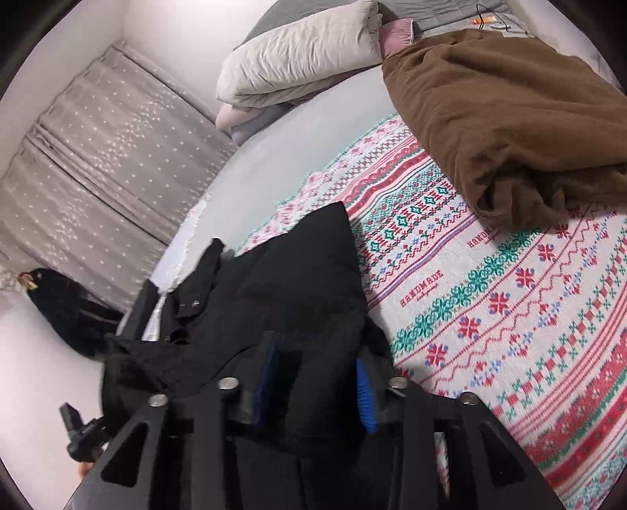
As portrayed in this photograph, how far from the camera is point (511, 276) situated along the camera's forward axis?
132mm

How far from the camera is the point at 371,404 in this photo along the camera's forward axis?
0.232 feet

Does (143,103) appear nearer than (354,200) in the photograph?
No

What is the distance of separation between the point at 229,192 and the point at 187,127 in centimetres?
176.7

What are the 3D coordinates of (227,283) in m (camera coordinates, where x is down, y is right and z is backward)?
(0.014, -0.124, -0.332)

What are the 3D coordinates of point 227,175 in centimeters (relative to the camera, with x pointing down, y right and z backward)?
(-47.2, -41.6, -104.3)

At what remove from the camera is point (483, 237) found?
16.1cm

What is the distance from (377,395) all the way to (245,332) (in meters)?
0.178

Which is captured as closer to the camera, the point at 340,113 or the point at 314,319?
the point at 314,319

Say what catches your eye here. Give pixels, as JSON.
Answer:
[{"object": "brown garment", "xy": [509, 110]}]

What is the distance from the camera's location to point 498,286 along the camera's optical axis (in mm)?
136

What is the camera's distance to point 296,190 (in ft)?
1.395

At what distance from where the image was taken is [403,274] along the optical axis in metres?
0.197

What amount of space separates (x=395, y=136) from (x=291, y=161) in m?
0.297

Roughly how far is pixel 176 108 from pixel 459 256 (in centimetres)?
261.0

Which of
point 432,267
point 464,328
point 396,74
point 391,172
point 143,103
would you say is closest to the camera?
point 464,328

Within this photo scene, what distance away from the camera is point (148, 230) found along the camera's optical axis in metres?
1.776

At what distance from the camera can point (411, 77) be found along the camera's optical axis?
28.8cm
